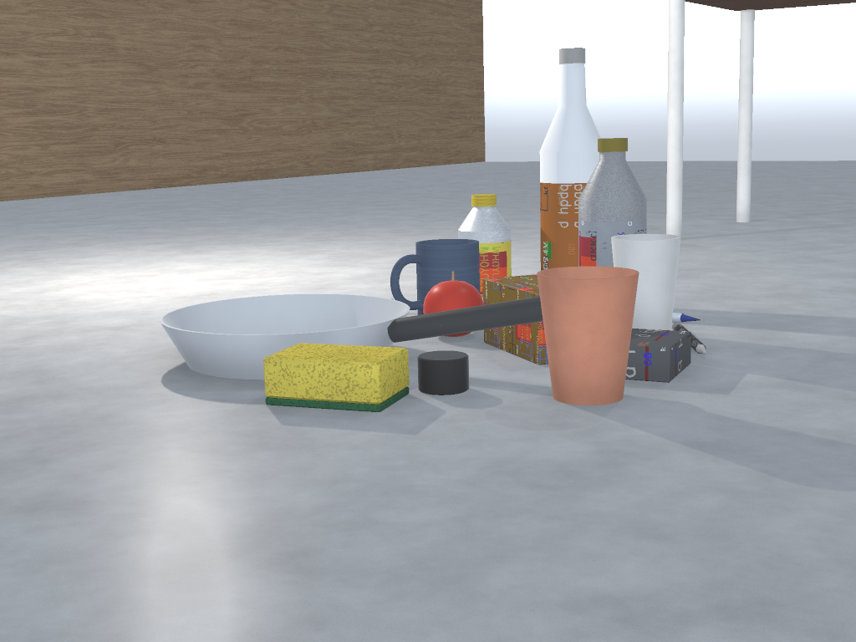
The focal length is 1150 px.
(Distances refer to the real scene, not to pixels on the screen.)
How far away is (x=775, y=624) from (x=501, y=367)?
0.555m

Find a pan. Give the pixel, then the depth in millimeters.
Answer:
(315, 318), 1211 millimeters

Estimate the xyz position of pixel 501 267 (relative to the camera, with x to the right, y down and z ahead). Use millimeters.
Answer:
(87, -64, 1357)

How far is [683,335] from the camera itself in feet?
3.333

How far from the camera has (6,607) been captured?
545 mm

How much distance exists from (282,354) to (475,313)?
18.2 centimetres

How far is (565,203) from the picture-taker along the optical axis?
1.304 m

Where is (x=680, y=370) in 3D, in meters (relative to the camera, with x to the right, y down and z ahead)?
(0.220, 0.043, 1.002)

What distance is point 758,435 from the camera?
31.69 inches

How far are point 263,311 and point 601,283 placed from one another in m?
0.456

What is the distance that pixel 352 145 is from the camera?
532.4cm

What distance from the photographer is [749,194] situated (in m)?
2.382

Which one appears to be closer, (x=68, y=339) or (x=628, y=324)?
(x=628, y=324)

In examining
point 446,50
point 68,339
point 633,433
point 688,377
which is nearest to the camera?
point 633,433

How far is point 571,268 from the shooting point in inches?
37.22

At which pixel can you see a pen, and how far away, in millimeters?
[695,342], 1093 millimeters

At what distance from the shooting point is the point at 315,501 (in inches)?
27.02

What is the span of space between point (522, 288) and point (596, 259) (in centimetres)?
11.1

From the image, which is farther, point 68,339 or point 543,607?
point 68,339
